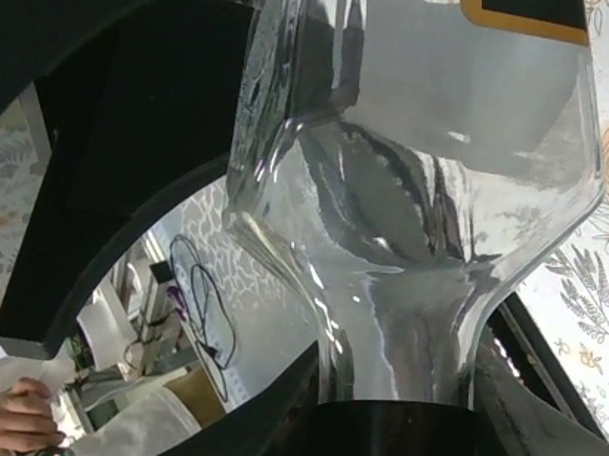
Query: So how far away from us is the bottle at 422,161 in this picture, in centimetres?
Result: 11.1
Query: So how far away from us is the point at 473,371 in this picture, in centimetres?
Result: 11.5
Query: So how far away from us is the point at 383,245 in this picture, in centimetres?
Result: 11.4
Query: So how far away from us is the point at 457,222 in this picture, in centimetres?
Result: 11.2
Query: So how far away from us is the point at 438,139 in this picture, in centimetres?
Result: 11.2
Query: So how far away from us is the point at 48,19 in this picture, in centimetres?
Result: 7.9
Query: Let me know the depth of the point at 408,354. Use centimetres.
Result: 11.1
